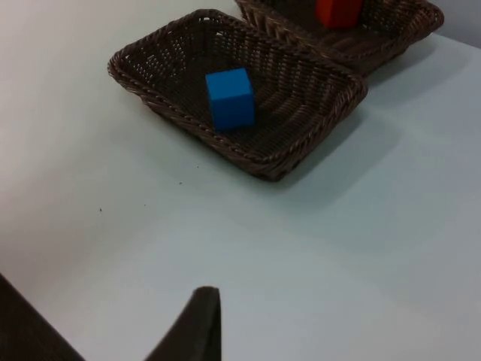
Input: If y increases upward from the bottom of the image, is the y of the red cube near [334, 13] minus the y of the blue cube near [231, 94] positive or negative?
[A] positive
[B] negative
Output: A
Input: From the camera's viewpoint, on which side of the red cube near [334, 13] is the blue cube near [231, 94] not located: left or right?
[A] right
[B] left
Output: A
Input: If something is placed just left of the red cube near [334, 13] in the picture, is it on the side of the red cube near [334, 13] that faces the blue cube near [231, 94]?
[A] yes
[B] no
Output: A
